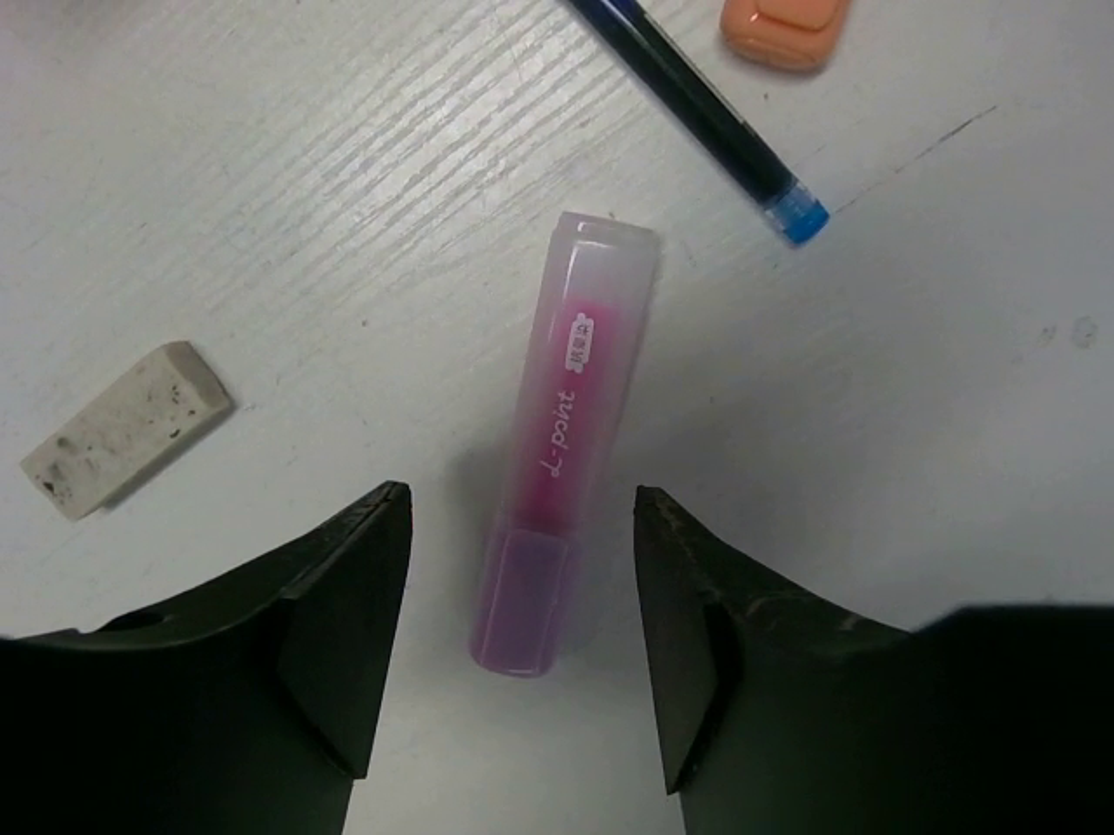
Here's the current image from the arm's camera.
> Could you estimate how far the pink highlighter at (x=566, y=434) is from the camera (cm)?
I'd estimate 16.3cm.
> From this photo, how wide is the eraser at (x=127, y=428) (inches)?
0.9in
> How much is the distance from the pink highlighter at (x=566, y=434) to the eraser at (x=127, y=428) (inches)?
I'd say 4.4in.
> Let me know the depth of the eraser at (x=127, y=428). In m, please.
Around 0.172m.
